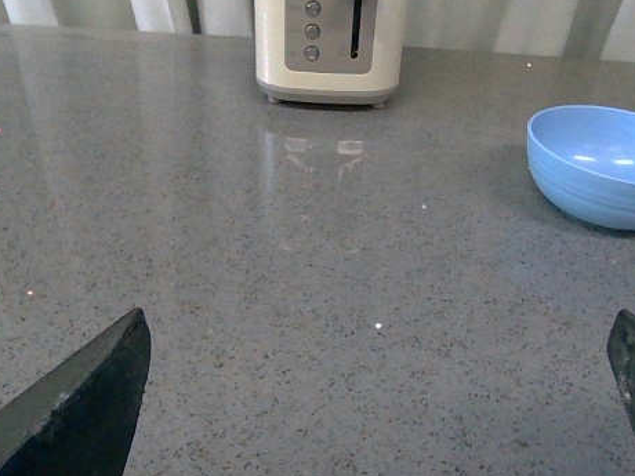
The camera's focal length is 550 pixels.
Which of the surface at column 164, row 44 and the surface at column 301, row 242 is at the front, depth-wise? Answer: The surface at column 301, row 242
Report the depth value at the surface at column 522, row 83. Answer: 67.0 centimetres
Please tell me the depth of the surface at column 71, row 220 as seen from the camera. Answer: 39.0 centimetres
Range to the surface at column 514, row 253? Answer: 37.5 centimetres
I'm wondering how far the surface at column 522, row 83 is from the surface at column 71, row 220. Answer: 54.2 centimetres
